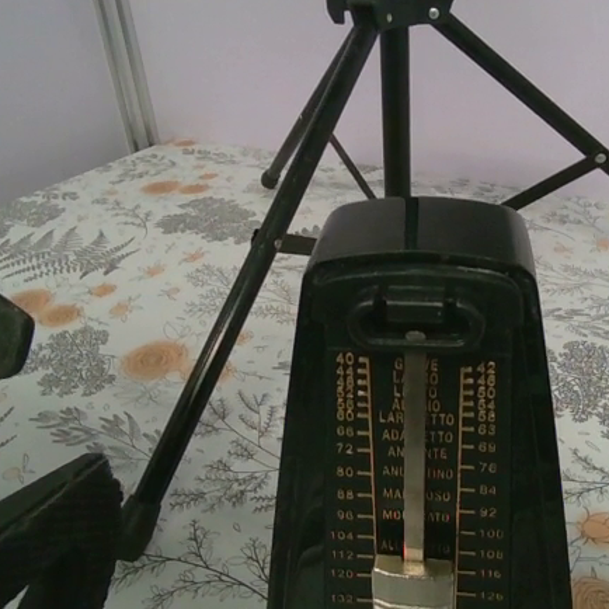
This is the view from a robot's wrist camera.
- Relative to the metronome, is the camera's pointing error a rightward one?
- no
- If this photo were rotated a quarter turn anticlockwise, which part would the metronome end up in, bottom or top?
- top
